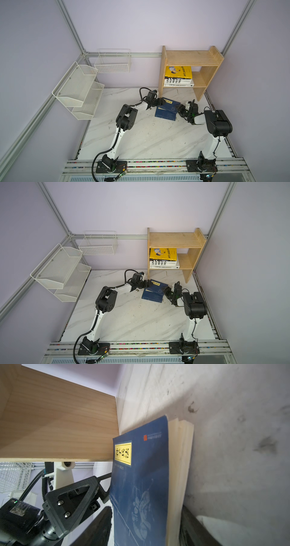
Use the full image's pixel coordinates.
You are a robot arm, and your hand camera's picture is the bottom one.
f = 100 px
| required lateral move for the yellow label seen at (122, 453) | Left |
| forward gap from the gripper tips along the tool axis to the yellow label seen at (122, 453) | 9 cm |
